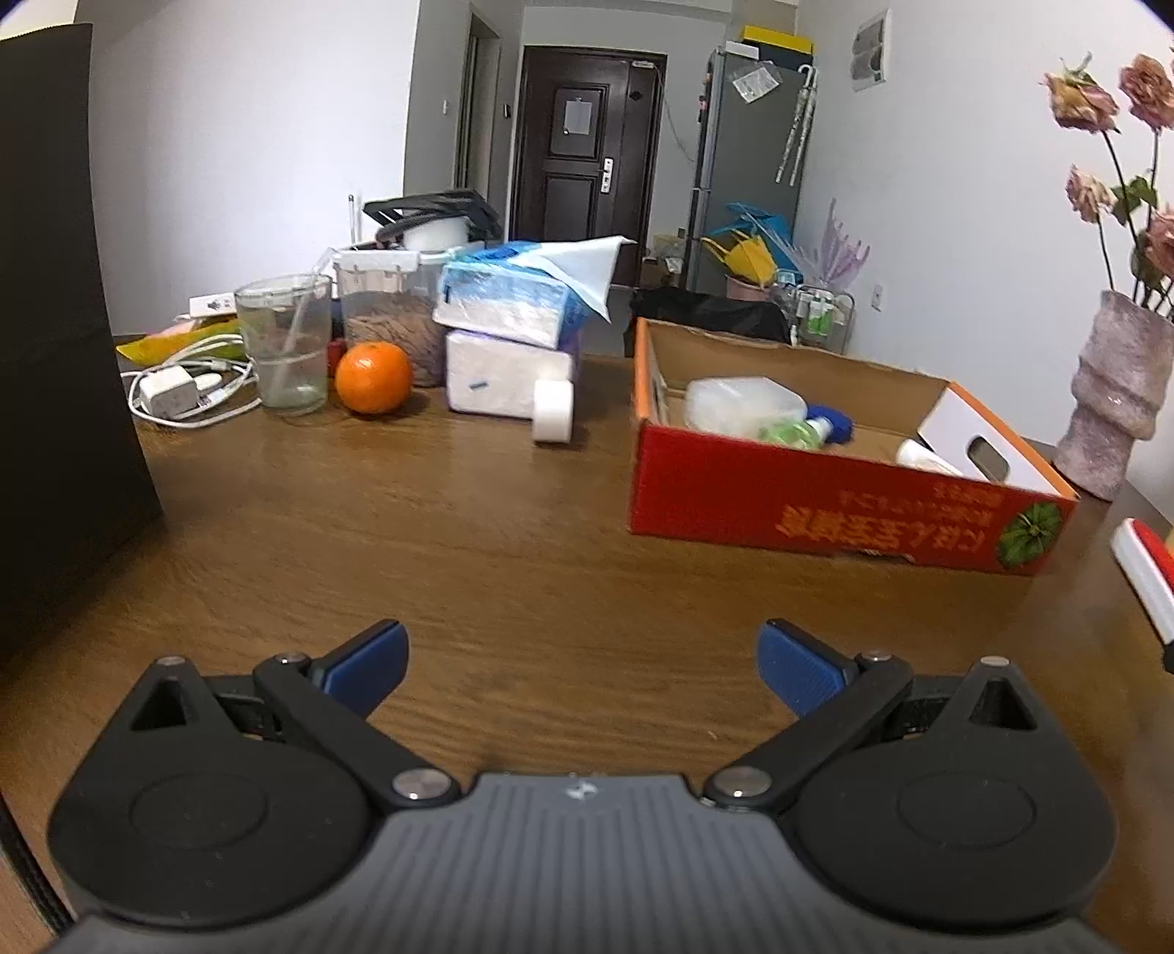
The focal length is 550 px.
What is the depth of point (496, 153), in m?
3.598
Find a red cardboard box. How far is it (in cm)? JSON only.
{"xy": [830, 507], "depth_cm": 29.6}
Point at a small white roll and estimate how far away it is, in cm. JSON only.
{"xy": [552, 409], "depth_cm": 38.5}
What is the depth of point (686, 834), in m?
0.051
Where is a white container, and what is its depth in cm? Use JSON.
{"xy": [742, 401], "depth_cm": 40.9}
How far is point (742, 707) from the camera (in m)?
0.220
